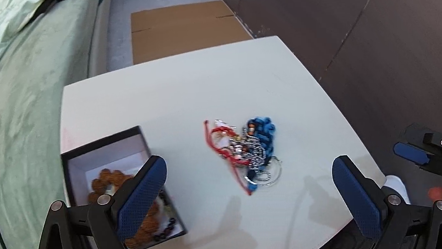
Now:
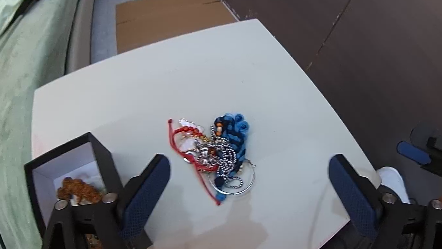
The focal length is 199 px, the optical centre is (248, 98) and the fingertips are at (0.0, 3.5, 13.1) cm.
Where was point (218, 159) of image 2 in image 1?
[249, 155]
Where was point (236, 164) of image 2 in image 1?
[265, 160]
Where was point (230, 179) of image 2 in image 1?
[260, 173]
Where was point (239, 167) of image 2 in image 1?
[268, 162]
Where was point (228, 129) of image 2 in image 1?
[259, 130]
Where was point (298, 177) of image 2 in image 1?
[317, 173]
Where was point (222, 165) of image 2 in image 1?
[253, 160]
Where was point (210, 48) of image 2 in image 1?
[237, 61]
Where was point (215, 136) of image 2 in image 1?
[247, 135]
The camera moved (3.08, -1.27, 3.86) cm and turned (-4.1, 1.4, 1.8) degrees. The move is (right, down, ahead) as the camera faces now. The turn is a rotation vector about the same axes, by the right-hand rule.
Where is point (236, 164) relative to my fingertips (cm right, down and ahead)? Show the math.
Match in image 1: (265, 160)
Lens distortion: too large to triangulate
Estimated depth ≈ 20.6 cm
Right of the camera ≈ -1.3 cm
Down from the camera ≈ 7.1 cm
From the fingertips = (right, down, depth) - fingertips = (-1.3, 7.1, 20.6) - (0.0, 3.5, 13.1) = (-1.3, 3.6, 7.5) cm
Is that point where the fingertips would close? no
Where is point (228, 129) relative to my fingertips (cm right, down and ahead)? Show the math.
Match in image 1: (259, 130)
Lens distortion: small
With the camera's turn undone = (259, 130) rotated by (4.1, -1.4, -1.8) degrees = (255, 115)
Parallax in x = 255 - 228 = 27 px
Pixels from centre = 255 - 248 = 7 px
Depth = (focal length * move right - pixels from centre * move ahead) / parallax = (199 * 3.08 - 7 * 3.86) / 27 = (612.92 - 27.02) / 27 = 585.9 / 27 = 21.7 cm
Right of the camera = (x - centre x) * depth / focal length = (228 - 248) * 21.7 / 199 = -2.2 cm
Down from the camera = (y - centre y) * depth / focal length = (129 - 98) * 21.7 / 199 = 3.4 cm
From the fingertips = (right, down, depth) - fingertips = (-2.2, 3.4, 21.7) - (0.0, 3.5, 13.1) = (-2.2, -0.1, 8.6) cm
Is that point where the fingertips would close? no
